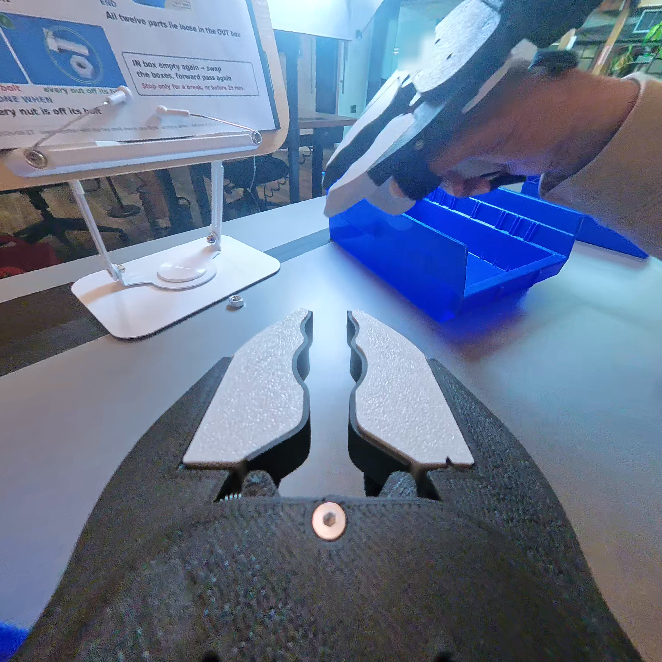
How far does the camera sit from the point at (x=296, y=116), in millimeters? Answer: The point at (x=296, y=116) has a depth from the camera of 594 mm.
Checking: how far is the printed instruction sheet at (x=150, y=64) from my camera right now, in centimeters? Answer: From the viewpoint of this photo, the printed instruction sheet at (x=150, y=64) is 23.8 cm away.
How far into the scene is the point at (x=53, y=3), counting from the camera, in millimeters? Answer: The point at (x=53, y=3) appears at a camera distance of 194 mm.
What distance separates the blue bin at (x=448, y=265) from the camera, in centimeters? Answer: From where the picture was taken, the blue bin at (x=448, y=265) is about 29.1 cm away.
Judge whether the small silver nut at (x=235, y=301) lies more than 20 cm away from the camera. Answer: Yes.
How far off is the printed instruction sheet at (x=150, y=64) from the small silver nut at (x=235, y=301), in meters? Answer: Between the small silver nut at (x=235, y=301) and the printed instruction sheet at (x=150, y=64), the distance is 0.219 m.
